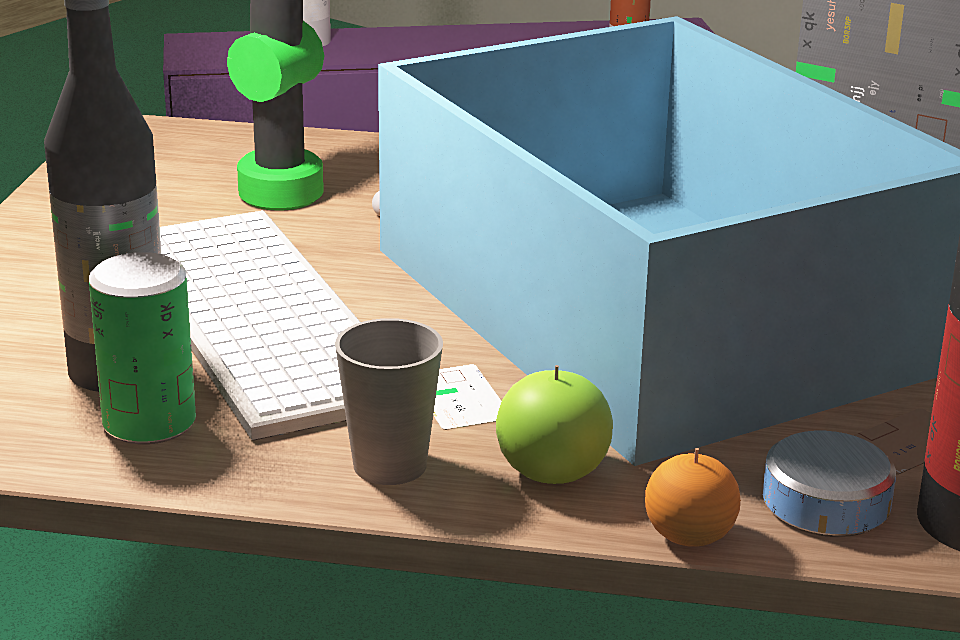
Question: What distance is the card at 464,398 from the camera at? No need to be exact.
Answer: 4 feet

Question: How far is the cup at 389,396 from me, looking through this camera? No need to be exact.
Answer: 4 feet

Question: Can you tell me which is farther away, the point at 943,55 or the point at 369,199?
Answer: the point at 369,199

Question: what depth is the can at 143,347 at
No need to be exact.
Answer: 4 feet

Question: The point at 932,293 is less than 7 feet from camera, true? (yes/no)
Answer: yes

Question: Is the distance from the camera to the point at 286,20 greater than the distance to the point at 575,431? (yes/no)
Answer: yes

Question: What's the depth of the point at 884,369 in this frame? No need to be exact.
Answer: 4 feet

Question: how far the can at 143,347 from the point at 943,55
No need to be exact.
Answer: 2 feet

